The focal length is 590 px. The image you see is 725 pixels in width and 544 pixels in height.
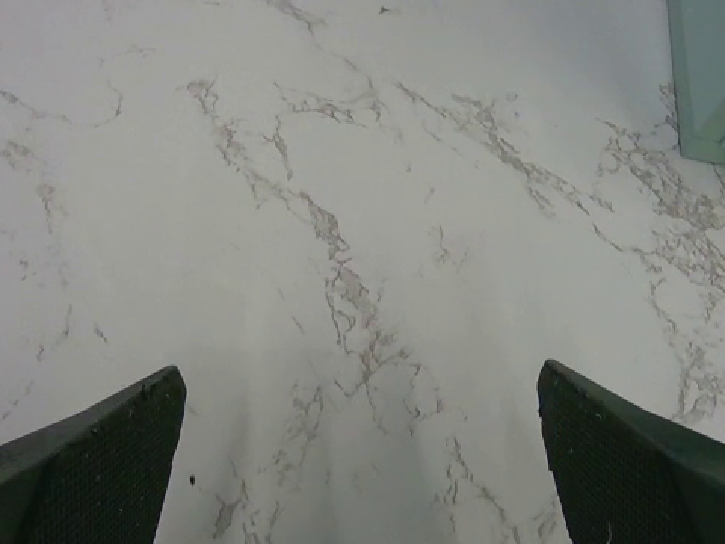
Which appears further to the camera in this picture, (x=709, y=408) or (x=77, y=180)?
(x=77, y=180)

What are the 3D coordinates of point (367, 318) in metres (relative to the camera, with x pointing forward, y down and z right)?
(0.231, 0.018, 0.002)

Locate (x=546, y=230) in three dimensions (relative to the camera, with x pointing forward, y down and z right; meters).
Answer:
(0.257, -0.018, 0.080)

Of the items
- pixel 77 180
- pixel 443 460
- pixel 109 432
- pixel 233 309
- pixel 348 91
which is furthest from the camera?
pixel 348 91

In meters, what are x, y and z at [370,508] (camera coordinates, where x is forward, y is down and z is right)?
(0.194, 0.079, 0.003)

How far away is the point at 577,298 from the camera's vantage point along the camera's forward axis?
0.24 meters

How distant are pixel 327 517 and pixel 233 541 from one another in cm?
3.1

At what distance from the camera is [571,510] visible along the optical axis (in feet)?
0.42

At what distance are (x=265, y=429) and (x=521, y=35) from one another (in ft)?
0.81

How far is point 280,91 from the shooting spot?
0.29 meters

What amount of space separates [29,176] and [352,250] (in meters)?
0.14

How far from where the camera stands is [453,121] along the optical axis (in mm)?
287

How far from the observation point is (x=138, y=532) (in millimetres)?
119

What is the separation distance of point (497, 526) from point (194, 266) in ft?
0.49

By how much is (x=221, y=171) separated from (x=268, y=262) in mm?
52

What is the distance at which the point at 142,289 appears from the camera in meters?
0.23

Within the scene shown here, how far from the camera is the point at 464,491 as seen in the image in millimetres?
198

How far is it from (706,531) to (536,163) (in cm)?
22.0

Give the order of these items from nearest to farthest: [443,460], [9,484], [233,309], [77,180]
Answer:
[9,484]
[443,460]
[233,309]
[77,180]

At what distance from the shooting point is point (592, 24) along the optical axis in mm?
330

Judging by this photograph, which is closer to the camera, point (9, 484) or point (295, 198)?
point (9, 484)

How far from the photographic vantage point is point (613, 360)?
0.23 metres

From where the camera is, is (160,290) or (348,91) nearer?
(160,290)
